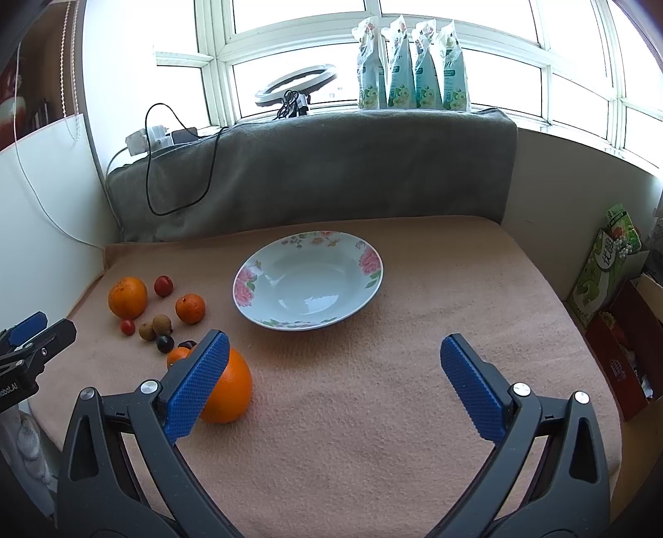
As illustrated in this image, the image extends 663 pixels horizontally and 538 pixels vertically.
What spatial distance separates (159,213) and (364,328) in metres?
0.443

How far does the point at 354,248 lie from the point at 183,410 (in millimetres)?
289

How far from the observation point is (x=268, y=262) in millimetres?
340

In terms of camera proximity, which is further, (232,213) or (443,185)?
(232,213)

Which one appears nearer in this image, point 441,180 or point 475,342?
point 475,342

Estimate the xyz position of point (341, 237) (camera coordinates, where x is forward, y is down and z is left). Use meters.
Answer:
(0.350, -0.033, -0.012)

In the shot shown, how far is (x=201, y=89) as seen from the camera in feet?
2.710

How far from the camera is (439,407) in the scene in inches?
6.67

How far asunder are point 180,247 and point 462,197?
53.1 centimetres

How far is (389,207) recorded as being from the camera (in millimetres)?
402

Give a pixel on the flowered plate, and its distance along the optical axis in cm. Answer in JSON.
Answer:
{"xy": [309, 279], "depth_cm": 32.4}

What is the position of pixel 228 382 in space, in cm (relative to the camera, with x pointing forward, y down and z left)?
(16.6, 9.1, 7.8)

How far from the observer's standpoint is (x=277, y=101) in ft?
1.747

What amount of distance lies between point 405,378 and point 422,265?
0.541ft

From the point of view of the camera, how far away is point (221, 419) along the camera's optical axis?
159 mm

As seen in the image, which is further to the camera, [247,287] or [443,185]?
[443,185]

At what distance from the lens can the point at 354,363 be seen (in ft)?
0.722

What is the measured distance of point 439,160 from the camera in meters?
0.343
